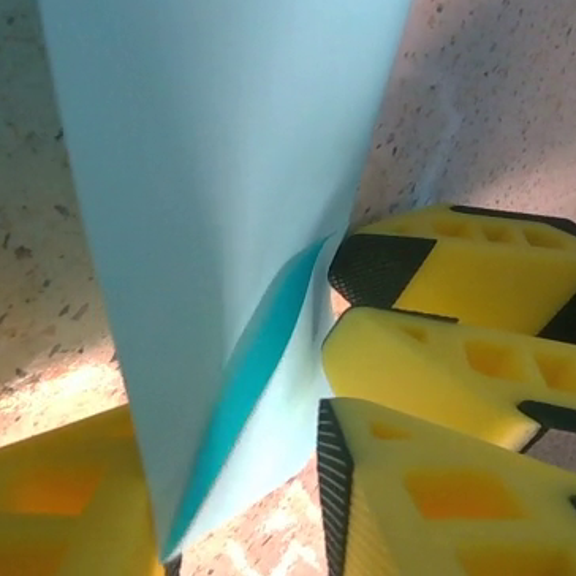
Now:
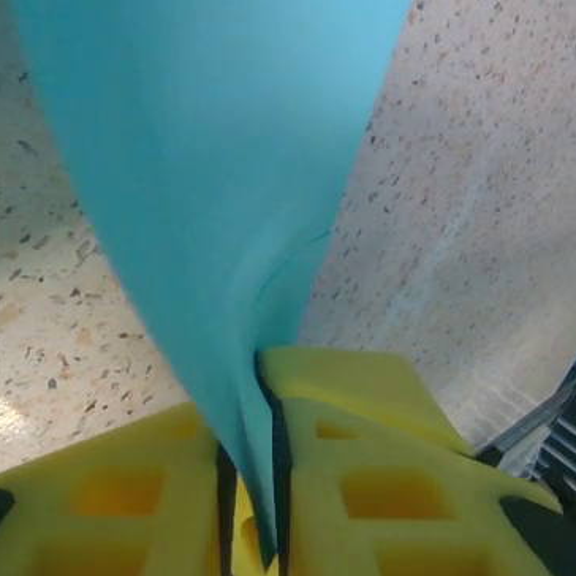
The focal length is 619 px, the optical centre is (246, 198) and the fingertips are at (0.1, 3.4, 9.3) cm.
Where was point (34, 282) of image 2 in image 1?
[74, 354]
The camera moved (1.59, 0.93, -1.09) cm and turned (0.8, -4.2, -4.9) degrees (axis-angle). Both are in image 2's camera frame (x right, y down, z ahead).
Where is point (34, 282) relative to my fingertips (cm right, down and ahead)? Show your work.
Same point in image 1: (74, 354)
Lens distortion: small
With the camera's turn undone = (74, 354) rotated by (-0.8, 4.2, 4.9) degrees = (109, 347)
Shift in x = 109 − 34 = 75 px
Pixels from centre = 109 − 246 = -137 px
Depth = (focal length × move right − pixels from centre × move ahead) / shift = (619 × 1.59 − (-137) × (-1.09)) / 75 = (984.21 − 149.33) / 75 = 834.88 / 75 = 11.1 cm
Right of the camera = (x − centre x) × depth / focal length = (34 − 246) × 11.1 / 619 = -3.8 cm
Down from the camera = (y − centre y) × depth / focal length = (282 − 198) × 11.1 / 619 = 1.5 cm
From the fingertips = (right, down, depth) − fingertips = (-3.8, 1.5, 11.1) − (0.1, 3.4, 9.3) = (-3.9, -1.9, 1.8) cm
Between the fingers? no
